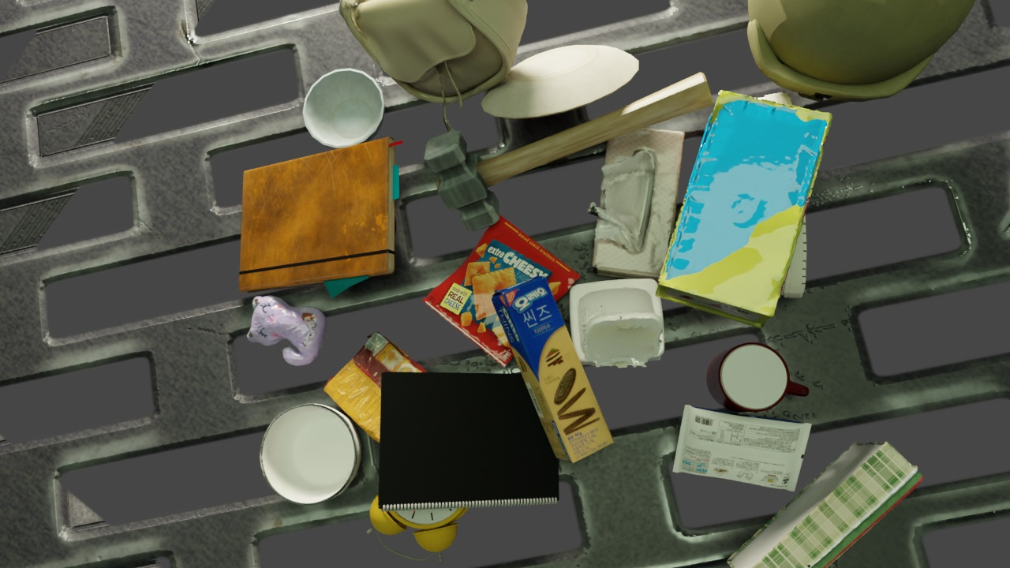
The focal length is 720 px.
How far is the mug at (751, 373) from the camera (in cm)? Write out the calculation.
Edge pixels: (708, 388), (808, 388)
Physical span ~ 11.1 cm
Apparent span = 808 - 708 = 100 px
Distance = focal length * physical span / apparent span = 720 * 11.1 / 100 = 79.9 cm
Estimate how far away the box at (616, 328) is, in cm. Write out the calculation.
Edge pixels: (570, 323), (663, 323)
Physical span ~ 10.4 cm
Apparent span = 663 - 570 = 93 px
Distance = focal length * physical span / apparent span = 720 * 10.4 / 93 = 80.5 cm
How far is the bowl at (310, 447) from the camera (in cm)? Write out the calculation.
Edge pixels: (259, 454), (361, 454)
Physical span ~ 12.0 cm
Apparent span = 361 - 259 = 102 px
Distance = focal length * physical span / apparent span = 720 * 12.0 / 102 = 84.7 cm
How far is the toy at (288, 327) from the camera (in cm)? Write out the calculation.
Edge pixels: (250, 321), (322, 342)
Physical span ~ 9.2 cm
Apparent span = sqrt((322 - 250)**2 + (342 - 321)**2) = 75 px
Distance = focal length * physical span / apparent span = 720 * 9.2 / 75 = 88.3 cm
